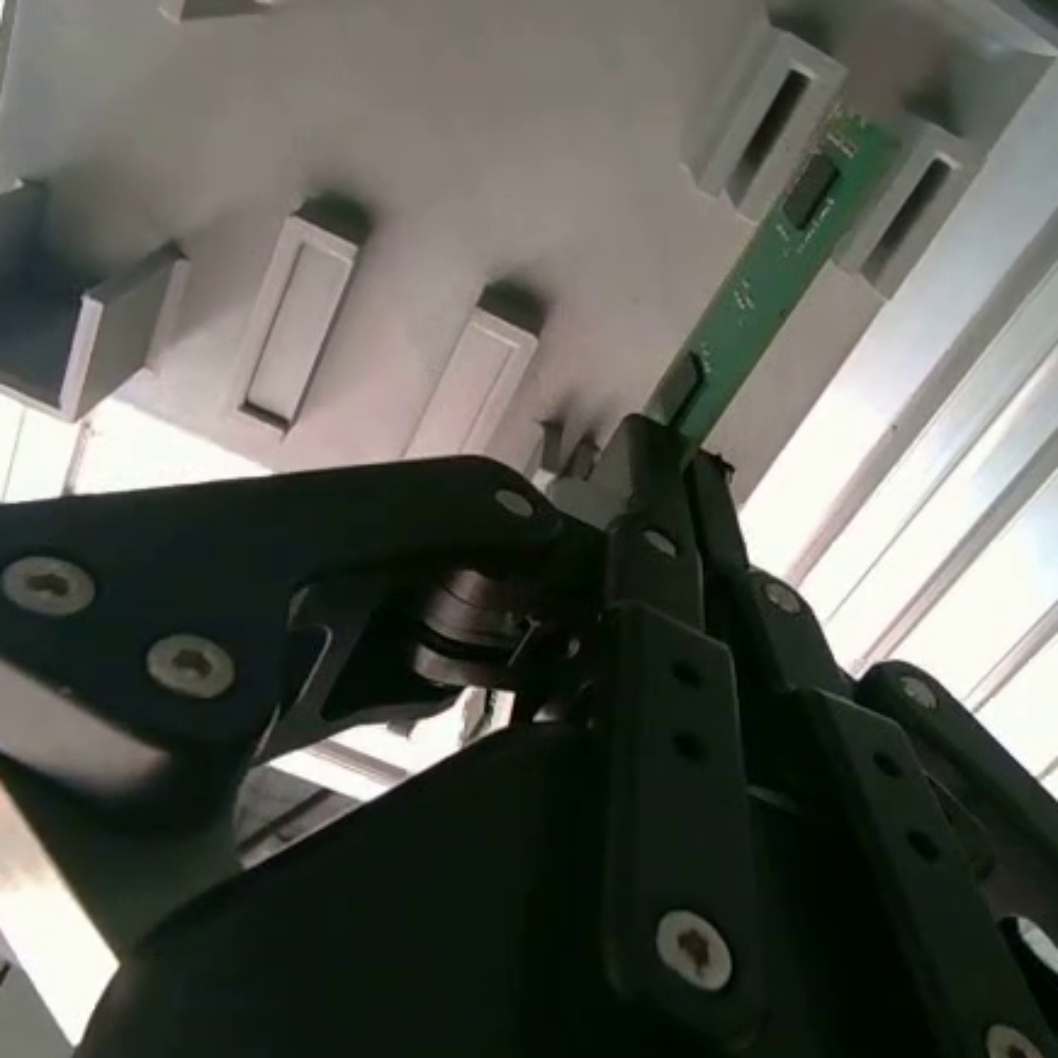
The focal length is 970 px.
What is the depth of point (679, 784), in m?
0.080
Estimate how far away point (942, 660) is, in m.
0.309
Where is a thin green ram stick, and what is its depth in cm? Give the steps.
Position in the image: (852, 154)
Edge pixels: (675, 426), (871, 125)
Size in pixels = √((871 - 675)² + (426 - 125)²) = 359 px
Physical size ≈ 5.7 cm
Distance = focal length × physical size / size in pixels = 970 × 5.7 / 359 = 15.4 cm
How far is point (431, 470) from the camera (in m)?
0.114
